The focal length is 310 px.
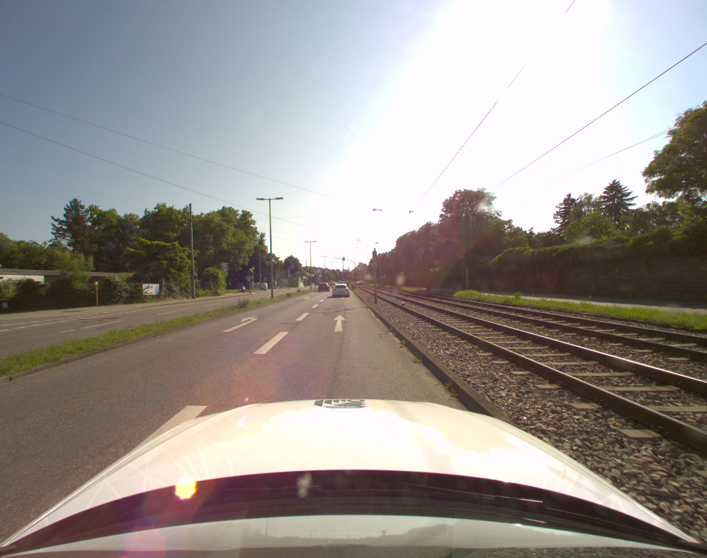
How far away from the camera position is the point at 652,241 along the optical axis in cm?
1535

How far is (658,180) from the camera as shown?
541 inches

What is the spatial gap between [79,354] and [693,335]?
13.9 meters

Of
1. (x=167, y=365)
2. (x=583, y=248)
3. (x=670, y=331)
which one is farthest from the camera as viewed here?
(x=583, y=248)

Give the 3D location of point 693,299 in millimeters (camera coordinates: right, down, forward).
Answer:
(14219, 841, 14007)

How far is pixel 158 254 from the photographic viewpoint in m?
30.4

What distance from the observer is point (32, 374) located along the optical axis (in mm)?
5034

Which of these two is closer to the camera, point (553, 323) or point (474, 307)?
point (553, 323)

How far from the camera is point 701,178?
1216 centimetres

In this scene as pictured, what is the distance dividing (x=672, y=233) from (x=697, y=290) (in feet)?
8.84

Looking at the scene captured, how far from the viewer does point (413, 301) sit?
846 inches

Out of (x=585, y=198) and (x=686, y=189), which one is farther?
(x=585, y=198)

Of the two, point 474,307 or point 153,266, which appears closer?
point 474,307

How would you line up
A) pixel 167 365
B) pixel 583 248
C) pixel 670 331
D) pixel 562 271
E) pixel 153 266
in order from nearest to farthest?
pixel 167 365
pixel 670 331
pixel 583 248
pixel 562 271
pixel 153 266

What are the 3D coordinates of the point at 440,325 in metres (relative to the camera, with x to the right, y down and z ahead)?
(2.71, 1.47, 10.07)

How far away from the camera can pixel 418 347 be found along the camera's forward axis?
6713mm

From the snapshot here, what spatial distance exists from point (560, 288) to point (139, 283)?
35.2m

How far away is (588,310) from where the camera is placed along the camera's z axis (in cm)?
1235

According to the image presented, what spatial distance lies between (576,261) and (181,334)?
22291 millimetres

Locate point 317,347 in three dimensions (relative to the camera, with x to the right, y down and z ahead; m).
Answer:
(-0.88, 1.61, 7.34)

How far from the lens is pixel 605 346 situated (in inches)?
271

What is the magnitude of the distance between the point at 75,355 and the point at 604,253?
23091mm

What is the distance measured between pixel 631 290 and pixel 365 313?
14.0m
